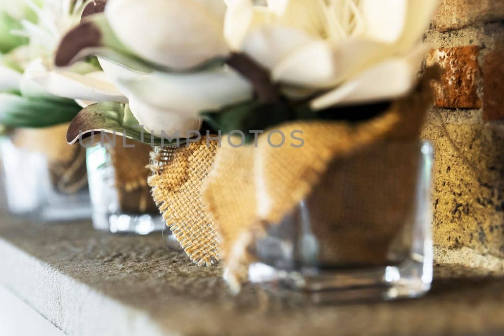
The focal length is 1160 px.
Input: depth from camera for the small glass cup located at (x=356, y=231)
(Unit: inches) Reply in plain English.
Output: It's 19.2 inches away.
Input: Would the small glass cup located at (x=356, y=231) make it through a 5 inches-wide passage? Write 1 for yes and 0 for no.
Output: 1
Input: Distance from the small glass cup located at (x=356, y=231) to the burlap wrap located at (x=290, y=178) in inches? Reply in plain English.
Output: The distance is about 1.6 inches.
